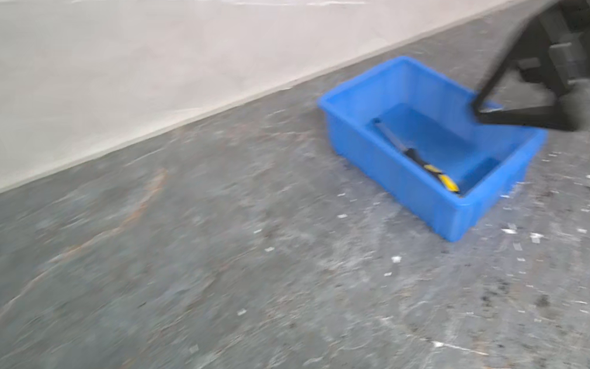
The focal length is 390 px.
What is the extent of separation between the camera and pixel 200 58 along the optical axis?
0.537m

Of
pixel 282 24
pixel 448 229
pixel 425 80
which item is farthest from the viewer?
pixel 282 24

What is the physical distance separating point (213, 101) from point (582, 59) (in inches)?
18.05

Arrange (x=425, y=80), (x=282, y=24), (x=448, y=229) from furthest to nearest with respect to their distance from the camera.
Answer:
(x=282, y=24) → (x=425, y=80) → (x=448, y=229)

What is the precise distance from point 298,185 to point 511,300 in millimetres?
239

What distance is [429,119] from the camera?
470 millimetres

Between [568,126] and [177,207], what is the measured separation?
14.53 inches

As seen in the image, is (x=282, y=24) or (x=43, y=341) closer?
(x=43, y=341)

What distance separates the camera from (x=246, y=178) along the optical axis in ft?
1.497

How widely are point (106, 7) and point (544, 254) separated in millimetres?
500

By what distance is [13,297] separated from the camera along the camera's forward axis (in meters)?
0.397

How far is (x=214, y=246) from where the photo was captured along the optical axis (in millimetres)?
397

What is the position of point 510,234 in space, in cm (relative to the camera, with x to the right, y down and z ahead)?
(20.6, 4.5, 33.9)

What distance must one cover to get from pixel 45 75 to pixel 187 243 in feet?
0.762

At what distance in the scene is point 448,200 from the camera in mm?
309

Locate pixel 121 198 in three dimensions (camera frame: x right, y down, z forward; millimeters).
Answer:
(-173, 14, 467)

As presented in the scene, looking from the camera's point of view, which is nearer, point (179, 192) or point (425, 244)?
point (425, 244)

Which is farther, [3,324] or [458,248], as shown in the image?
[3,324]

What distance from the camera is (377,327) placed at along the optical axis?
30.7 cm

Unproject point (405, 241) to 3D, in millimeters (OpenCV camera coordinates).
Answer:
(106, 51, 358)

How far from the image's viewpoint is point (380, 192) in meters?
0.405

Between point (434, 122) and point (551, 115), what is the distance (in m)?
0.256

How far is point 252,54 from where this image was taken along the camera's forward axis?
562 millimetres
